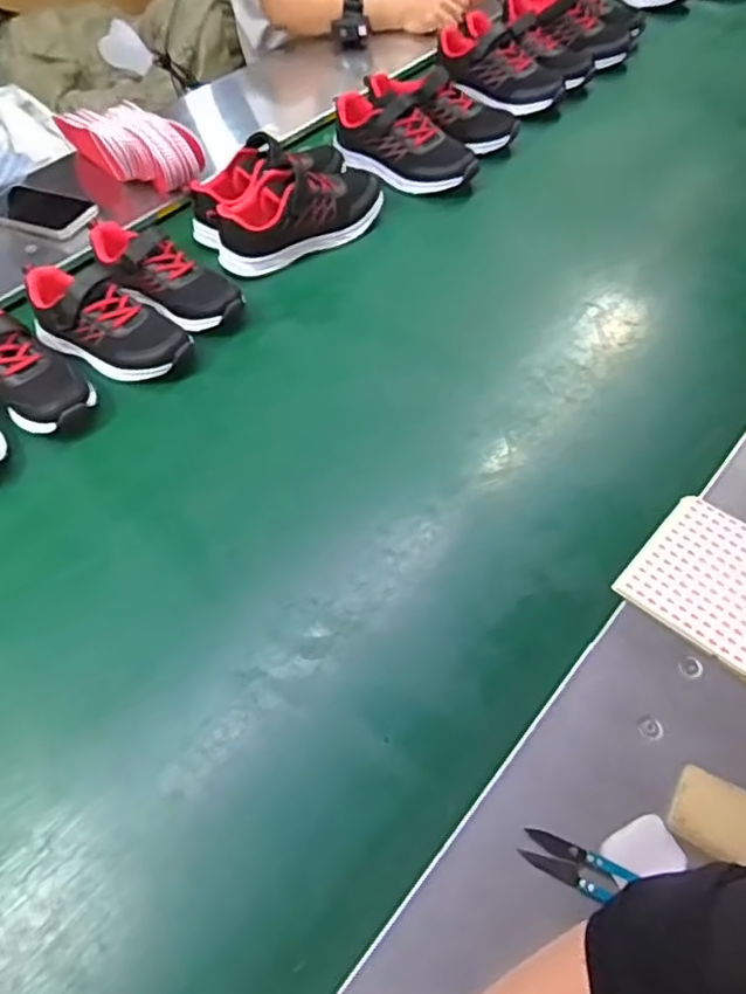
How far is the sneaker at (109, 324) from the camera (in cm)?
75.2
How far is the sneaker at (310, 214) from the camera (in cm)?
85.1
